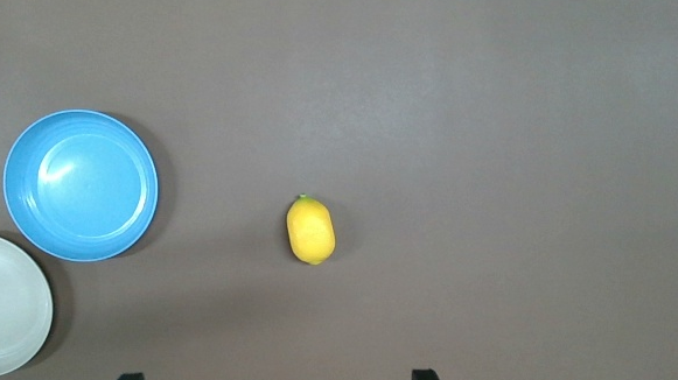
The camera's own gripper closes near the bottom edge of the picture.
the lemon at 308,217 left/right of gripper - Right.
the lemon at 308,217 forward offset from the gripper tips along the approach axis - 0.403 metres.
